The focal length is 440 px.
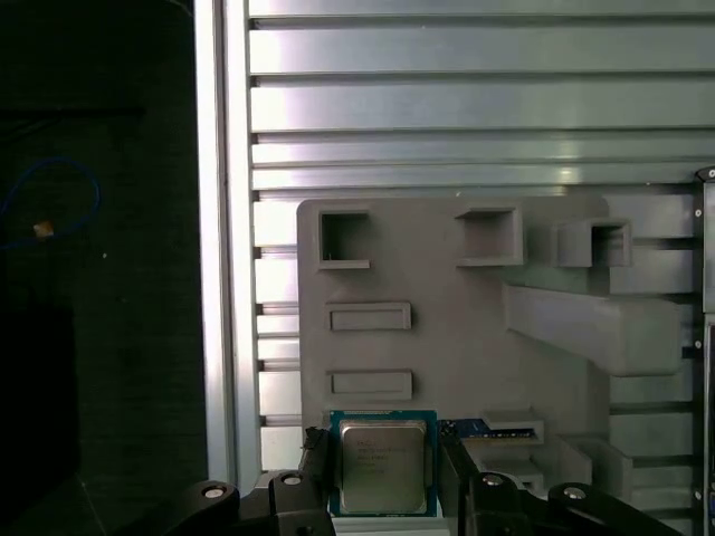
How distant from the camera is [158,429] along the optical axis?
45.06 inches

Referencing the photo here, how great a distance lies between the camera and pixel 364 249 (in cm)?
30.4

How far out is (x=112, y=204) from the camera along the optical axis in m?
1.133

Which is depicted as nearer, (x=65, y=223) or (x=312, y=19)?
(x=312, y=19)

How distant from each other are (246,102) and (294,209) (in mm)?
81

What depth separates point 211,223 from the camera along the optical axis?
1.006 ft

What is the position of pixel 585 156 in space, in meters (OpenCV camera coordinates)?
(0.163, -0.083, 0.313)

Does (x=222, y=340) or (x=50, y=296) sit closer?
(x=222, y=340)

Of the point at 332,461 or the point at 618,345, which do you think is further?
the point at 618,345

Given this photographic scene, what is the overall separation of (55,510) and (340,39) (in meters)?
1.392

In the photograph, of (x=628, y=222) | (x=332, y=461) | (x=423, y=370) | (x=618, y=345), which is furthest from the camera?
(x=423, y=370)

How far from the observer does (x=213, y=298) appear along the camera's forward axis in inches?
12.14

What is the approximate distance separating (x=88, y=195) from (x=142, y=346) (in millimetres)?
414

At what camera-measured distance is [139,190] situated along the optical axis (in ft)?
3.717

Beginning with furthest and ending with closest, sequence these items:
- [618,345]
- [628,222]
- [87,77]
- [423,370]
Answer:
[87,77] > [423,370] > [628,222] > [618,345]

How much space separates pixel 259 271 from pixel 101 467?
45.08 inches

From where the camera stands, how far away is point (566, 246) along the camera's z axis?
0.289 metres

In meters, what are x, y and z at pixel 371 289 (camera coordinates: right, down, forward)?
(0.009, 0.011, 0.304)

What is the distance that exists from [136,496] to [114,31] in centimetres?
120.5

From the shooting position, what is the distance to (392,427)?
149mm

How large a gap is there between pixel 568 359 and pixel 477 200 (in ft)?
0.422

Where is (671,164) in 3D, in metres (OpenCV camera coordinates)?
(0.226, -0.078, 0.314)

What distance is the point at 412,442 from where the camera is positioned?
14.8 cm
